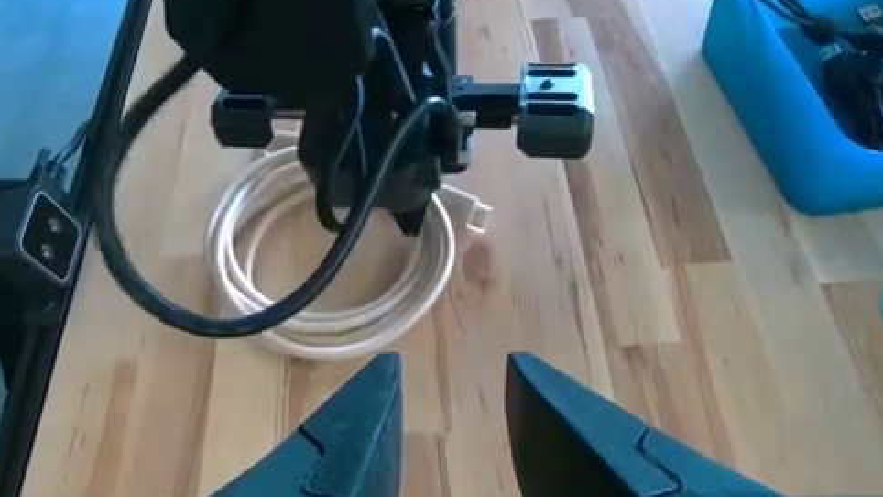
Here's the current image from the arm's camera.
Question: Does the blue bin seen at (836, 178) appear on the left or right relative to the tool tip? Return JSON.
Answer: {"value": "right"}

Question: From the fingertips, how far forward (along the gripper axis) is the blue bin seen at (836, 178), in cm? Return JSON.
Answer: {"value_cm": 23.8}

